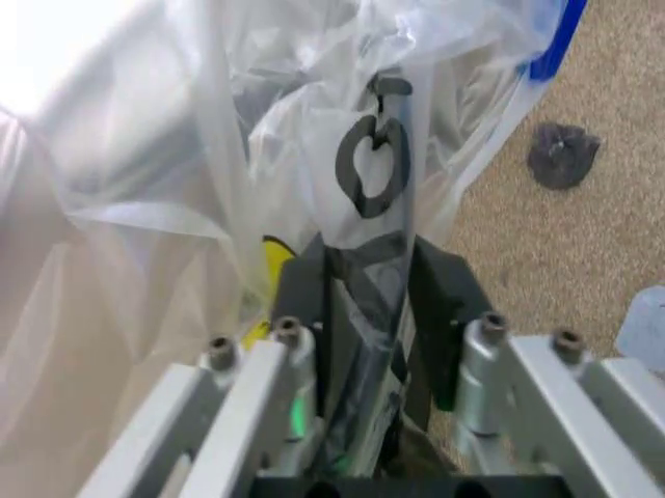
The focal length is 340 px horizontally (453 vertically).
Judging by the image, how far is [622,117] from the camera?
33.6 cm

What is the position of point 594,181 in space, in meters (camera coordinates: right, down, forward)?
(0.262, -0.053, 0.328)

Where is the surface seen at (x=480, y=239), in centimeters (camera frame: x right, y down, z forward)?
(16.0, -1.0, 35.5)

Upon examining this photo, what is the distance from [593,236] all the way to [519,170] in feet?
0.280

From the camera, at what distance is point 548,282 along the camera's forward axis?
316 millimetres

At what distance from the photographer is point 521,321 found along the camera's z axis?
0.315 metres

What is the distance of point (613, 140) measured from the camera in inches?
13.12

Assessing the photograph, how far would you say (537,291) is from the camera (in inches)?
12.49

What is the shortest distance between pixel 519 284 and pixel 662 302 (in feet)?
0.343

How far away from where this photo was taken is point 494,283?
33.5cm

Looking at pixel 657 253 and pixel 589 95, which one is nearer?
pixel 657 253

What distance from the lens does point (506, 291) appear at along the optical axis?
328 millimetres

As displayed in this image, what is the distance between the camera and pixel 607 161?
0.329 metres

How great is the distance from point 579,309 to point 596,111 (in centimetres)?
16.7

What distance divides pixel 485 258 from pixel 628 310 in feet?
0.384

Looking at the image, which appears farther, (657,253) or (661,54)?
(661,54)

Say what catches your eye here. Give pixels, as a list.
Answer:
- film (208, 156)
